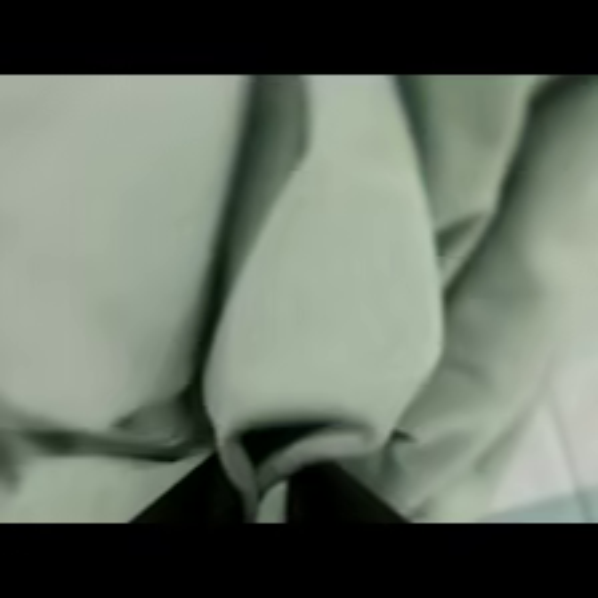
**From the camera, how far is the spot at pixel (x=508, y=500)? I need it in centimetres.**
I'd say 23.3 cm.

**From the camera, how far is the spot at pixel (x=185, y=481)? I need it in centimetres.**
I'd say 15.4 cm.

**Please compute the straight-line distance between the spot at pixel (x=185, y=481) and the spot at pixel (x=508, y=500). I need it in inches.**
About 5.5 in apart.

